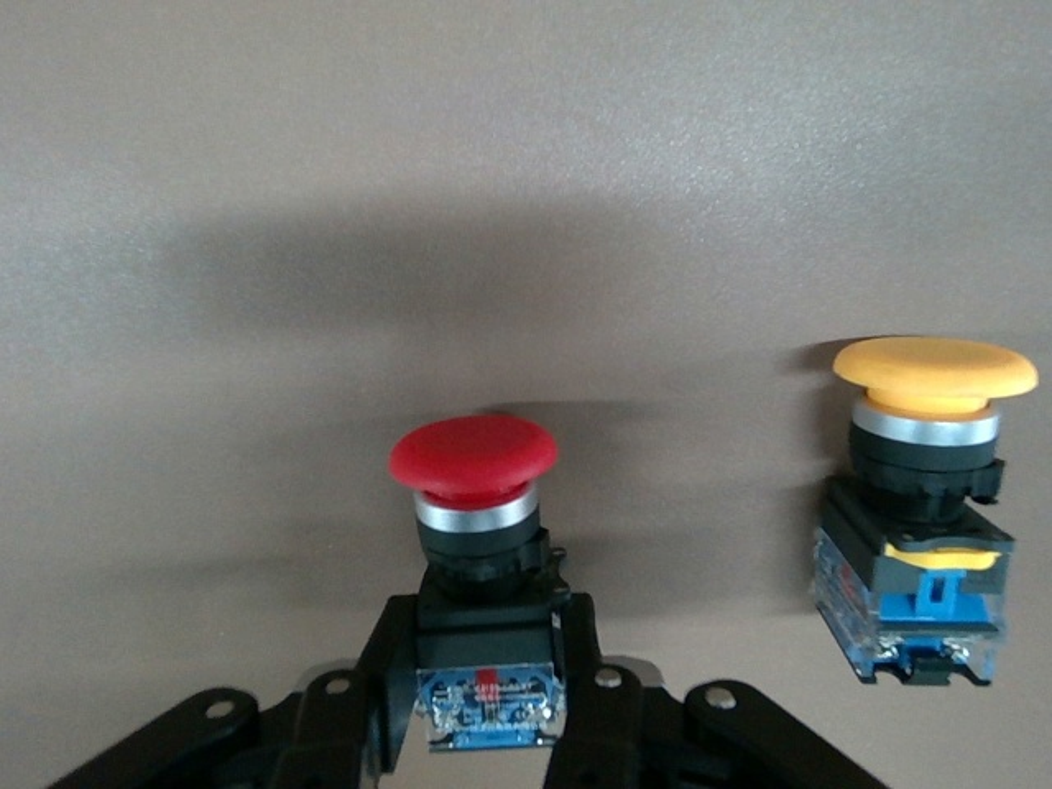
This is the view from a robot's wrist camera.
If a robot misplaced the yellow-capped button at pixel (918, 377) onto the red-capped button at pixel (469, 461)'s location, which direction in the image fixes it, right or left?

Right.

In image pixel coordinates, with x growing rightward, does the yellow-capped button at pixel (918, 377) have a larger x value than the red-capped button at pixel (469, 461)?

Yes.

